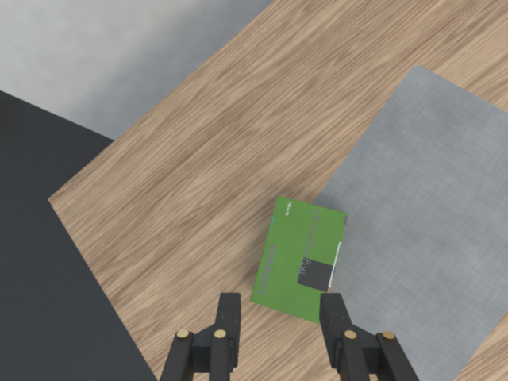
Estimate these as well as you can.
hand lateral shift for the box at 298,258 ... right by 3.0 centimeters
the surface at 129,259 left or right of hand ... left
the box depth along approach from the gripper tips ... 16.5 centimeters
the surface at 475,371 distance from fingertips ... 28.1 centimeters
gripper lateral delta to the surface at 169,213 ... left by 11.9 centimeters
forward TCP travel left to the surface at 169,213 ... 24.1 centimeters
